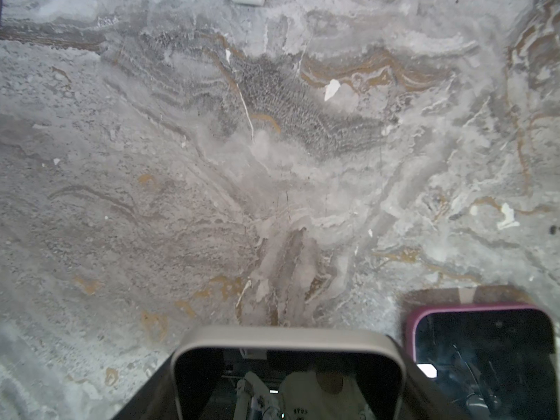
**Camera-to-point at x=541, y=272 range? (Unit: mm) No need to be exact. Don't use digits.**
One hundred twenty-five millimetres

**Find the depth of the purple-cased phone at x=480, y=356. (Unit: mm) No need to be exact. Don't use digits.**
One hundred fourteen millimetres

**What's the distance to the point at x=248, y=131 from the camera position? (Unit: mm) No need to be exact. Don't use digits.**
One hundred thirty-five millimetres

